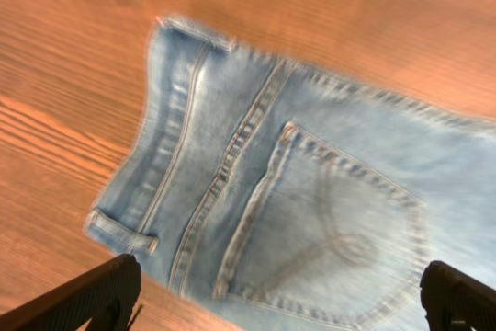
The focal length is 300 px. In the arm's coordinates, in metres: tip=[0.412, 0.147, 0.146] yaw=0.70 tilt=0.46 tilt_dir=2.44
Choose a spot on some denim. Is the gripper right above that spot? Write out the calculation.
Denim: pixel (301, 183)
Going straight down, the gripper lands at: (296, 208)
Gap right in the image ~ 0.004 m
Gap up in the image ~ 0.020 m
Image right, in the arm's axes = (cos(yaw), sin(yaw)) = (cos(0.70), sin(0.70)) = (0.765, 0.644)
Image up, in the arm's axes = (-sin(yaw), cos(yaw)) = (-0.644, 0.765)
Move = gap right * image right + gap up * image up = 0.004 * (0.765, 0.644) + 0.020 * (-0.644, 0.765) = (-0.010, 0.018) m
Target = tip + move = (0.412, 0.147) + (-0.010, 0.018) = (0.402, 0.165) m
Length of the move = sqrt((-0.010)**2 + 0.018**2) = 0.021 m
Lined up (within 0.02 m)? 0.021 >= 0.02, so no
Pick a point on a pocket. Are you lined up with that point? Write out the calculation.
Pocket: pixel (325, 260)
Going straight down, the gripper lands at: (296, 208)
Gap right in the image ~ 0.024 m
Gap up in the image ~ -0.043 m
Image right, in the arm's axes = (cos(yaw), sin(yaw)) = (cos(0.70), sin(0.70)) = (0.765, 0.644)
Image up, in the arm's axes = (-sin(yaw), cos(yaw)) = (-0.644, 0.765)
Move = gap right * image right + gap up * image up = 0.024 * (0.765, 0.644) + (-0.043) * (-0.644, 0.765) = (0.046, -0.017) m
Target = tip + move = (0.412, 0.147) + (0.046, -0.017) = (0.458, 0.130) m
Length of the move = sqrt(0.046**2 + (-0.017)**2) = 0.049 m
Lined up (within 0.02 m)? 0.049 >= 0.02, so no
